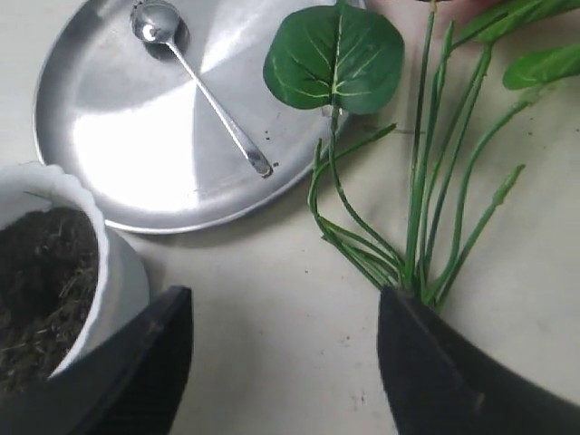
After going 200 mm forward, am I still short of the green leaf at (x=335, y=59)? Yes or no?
No
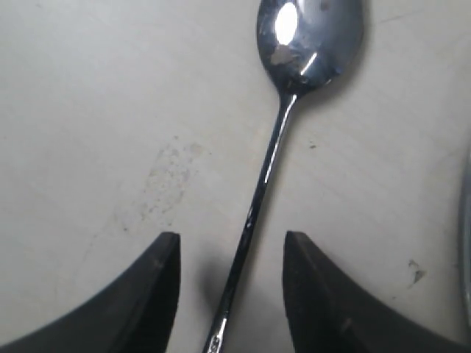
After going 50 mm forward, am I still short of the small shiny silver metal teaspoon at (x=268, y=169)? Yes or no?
No
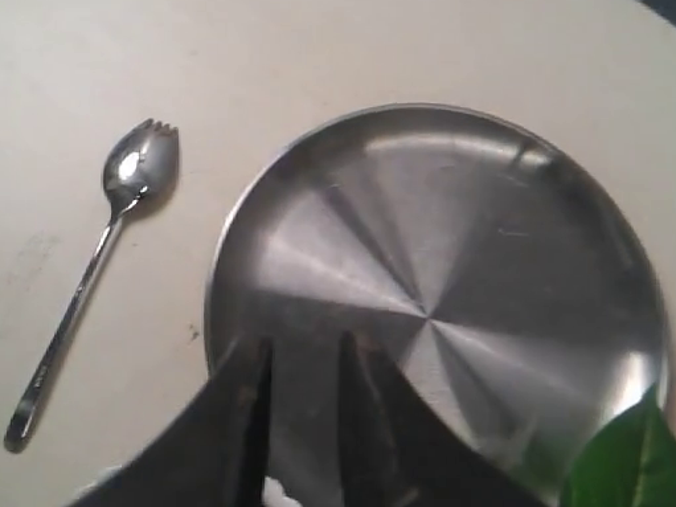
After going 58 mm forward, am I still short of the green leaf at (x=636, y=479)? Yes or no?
Yes
